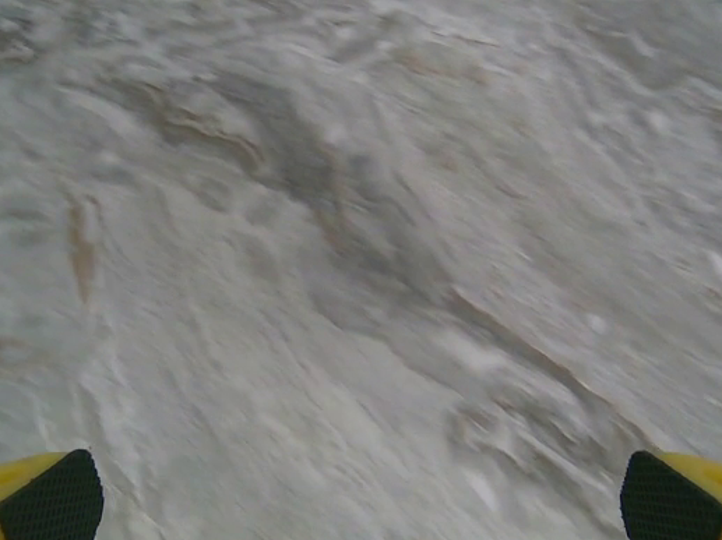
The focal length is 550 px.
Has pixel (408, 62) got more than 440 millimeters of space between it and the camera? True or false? False
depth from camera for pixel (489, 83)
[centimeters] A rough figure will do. 35 centimeters
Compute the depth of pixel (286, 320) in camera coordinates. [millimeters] 254 millimeters
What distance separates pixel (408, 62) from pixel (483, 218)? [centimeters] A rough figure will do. 11 centimeters
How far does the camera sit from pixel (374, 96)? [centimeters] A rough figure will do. 32 centimeters
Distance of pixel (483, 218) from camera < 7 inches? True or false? False
